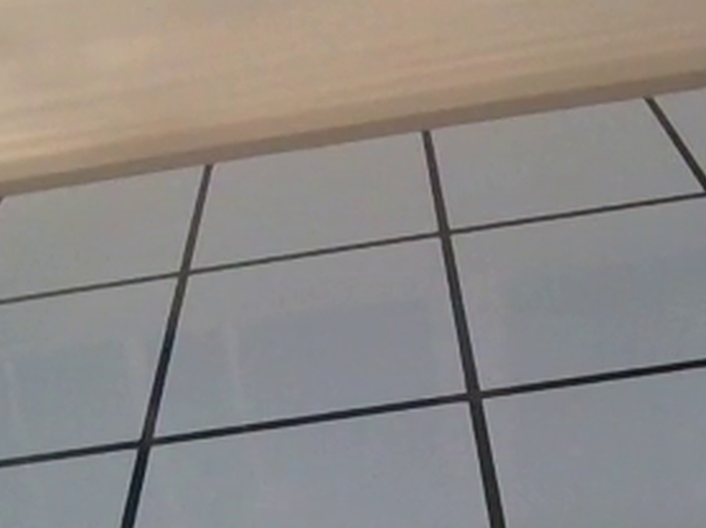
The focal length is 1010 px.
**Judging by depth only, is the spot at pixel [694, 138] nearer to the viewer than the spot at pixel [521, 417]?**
Nope.

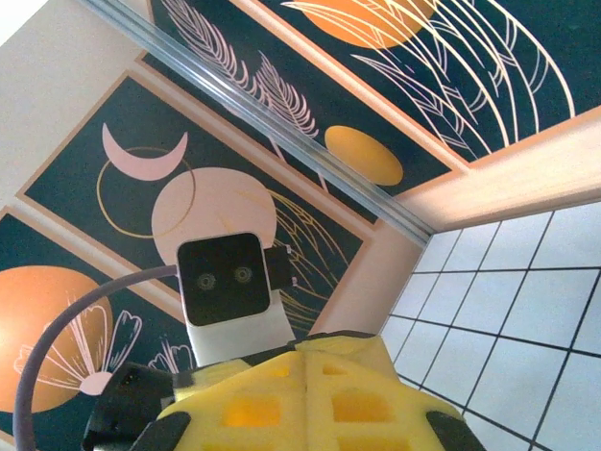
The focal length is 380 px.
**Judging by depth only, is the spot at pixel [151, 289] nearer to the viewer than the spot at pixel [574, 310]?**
Nope.

